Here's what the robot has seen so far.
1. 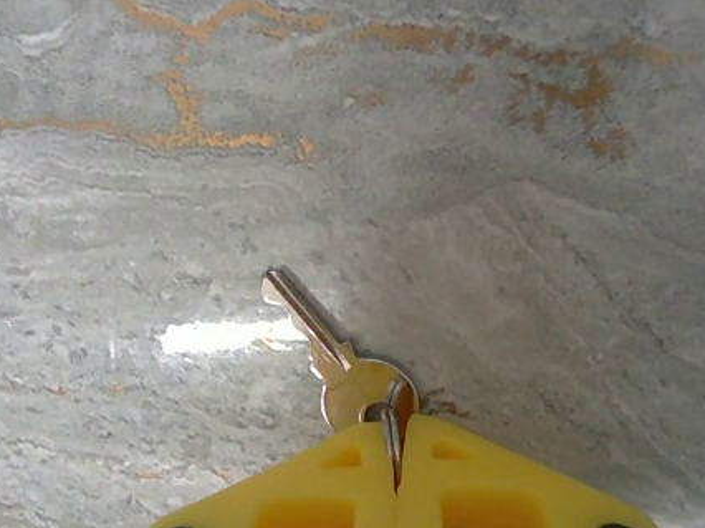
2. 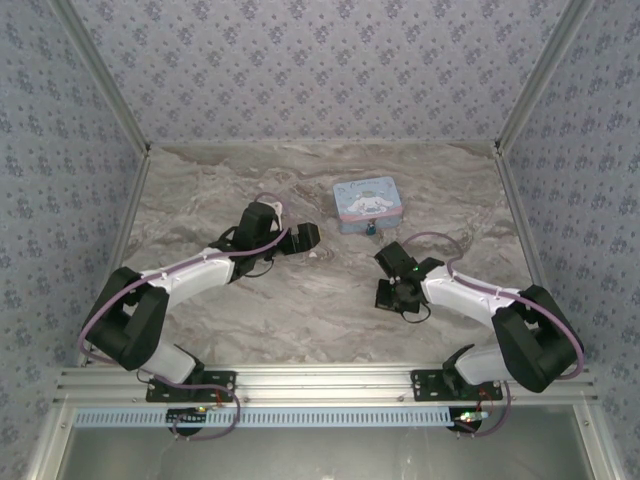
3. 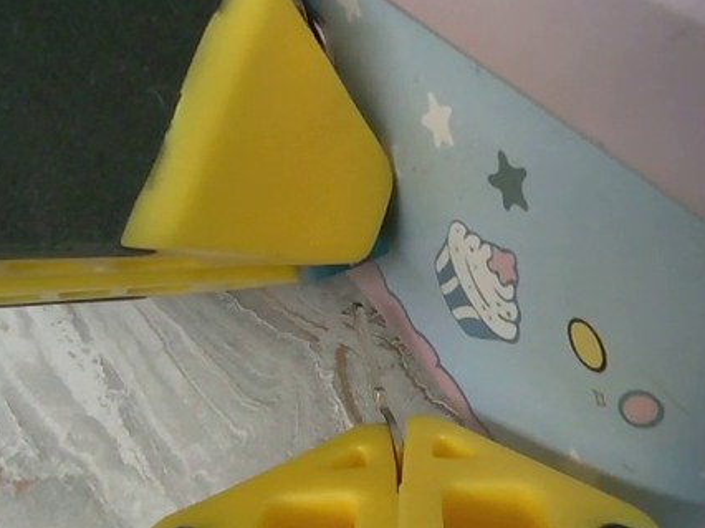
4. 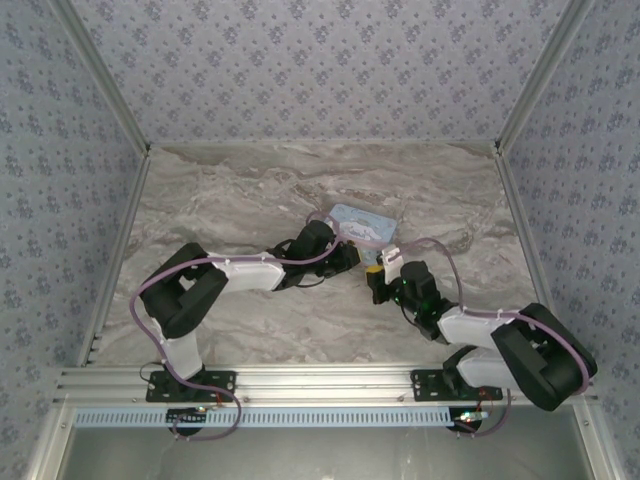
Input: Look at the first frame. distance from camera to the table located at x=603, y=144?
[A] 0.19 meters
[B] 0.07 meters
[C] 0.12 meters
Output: B
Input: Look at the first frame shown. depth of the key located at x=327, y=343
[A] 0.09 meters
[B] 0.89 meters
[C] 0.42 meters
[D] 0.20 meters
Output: A
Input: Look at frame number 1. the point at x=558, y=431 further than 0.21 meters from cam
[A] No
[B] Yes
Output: A
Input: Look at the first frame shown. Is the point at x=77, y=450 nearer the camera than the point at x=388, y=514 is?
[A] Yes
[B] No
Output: B
